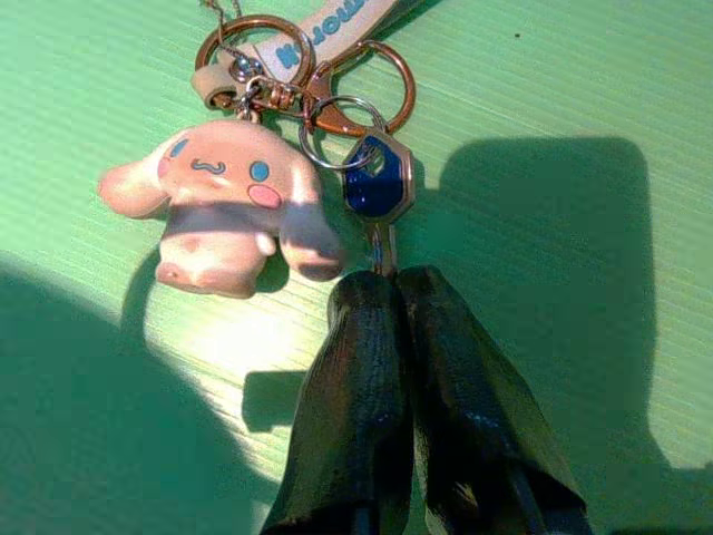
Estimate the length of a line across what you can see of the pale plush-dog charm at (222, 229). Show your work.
Physical size: about 4.1 cm
Endpoints: (189, 129), (245, 298)
Size in pixels = sqrt((245 - 189)^2 + (298 - 129)^2) = 178 px
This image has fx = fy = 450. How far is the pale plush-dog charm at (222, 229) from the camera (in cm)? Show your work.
Distance = focal length * physical size / size in pixels = 450 * 4.1 / 178 = 10.4 cm
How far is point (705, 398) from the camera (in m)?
0.11
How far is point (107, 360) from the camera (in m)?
0.12
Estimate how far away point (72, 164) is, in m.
0.12
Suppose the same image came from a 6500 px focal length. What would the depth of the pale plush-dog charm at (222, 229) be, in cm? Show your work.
Distance = focal length * physical size / size in pixels = 6500 * 4.1 / 178 = 149.7 cm
